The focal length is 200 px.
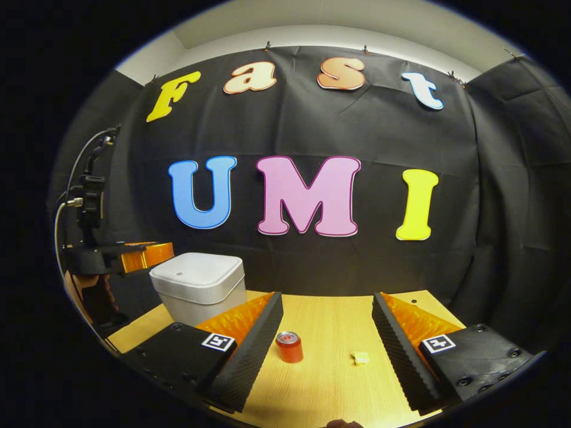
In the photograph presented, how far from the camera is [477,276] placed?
52.0 centimetres

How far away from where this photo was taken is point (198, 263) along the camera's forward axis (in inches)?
18.39

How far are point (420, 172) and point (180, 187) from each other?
0.97 metres

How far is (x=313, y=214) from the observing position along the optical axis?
0.66 metres

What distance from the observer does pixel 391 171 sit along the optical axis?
601 millimetres

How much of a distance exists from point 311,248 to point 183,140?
0.74 meters

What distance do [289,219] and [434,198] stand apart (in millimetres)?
592

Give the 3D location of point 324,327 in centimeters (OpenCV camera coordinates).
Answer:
(11.5, 44.9, 54.3)

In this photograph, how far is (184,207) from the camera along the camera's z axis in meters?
0.72

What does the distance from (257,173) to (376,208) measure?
0.46 meters

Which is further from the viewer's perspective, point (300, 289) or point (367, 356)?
point (300, 289)

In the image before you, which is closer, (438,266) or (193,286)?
(193,286)

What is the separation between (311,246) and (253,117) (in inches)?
23.86

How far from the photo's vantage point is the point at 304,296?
2.489 ft

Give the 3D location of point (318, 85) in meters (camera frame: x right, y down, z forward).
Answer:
(0.098, -0.593, 0.592)

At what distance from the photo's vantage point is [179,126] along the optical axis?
647 mm

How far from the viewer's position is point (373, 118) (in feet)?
1.92

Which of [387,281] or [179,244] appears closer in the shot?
[387,281]

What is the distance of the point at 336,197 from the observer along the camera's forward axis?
0.64m

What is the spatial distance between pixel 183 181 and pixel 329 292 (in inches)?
32.12

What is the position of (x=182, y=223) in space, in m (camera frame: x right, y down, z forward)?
(-0.459, 0.044, 0.746)
